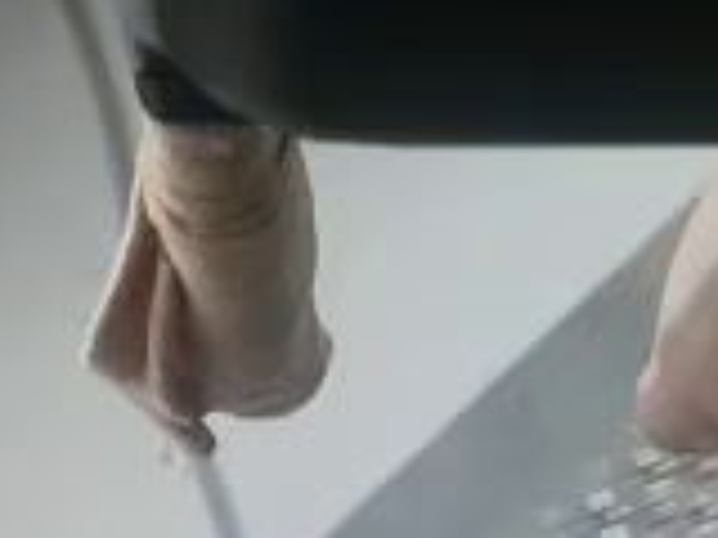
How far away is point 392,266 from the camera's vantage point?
1351mm

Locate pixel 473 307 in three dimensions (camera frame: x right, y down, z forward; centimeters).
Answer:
(10.9, 3.6, 128.9)

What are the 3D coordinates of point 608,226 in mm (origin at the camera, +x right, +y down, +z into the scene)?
(238, -41, 1294)

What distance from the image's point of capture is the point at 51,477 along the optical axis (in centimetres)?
134.8

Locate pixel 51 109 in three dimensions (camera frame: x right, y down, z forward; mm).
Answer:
(-367, -191, 1651)

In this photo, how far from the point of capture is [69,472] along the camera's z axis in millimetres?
1344

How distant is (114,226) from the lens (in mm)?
1506

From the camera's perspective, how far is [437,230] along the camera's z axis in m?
1.358

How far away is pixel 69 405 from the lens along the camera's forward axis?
1.388 metres

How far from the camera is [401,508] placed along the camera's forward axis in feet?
1.377

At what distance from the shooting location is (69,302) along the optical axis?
146.3 cm

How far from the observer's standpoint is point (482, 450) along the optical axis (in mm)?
422
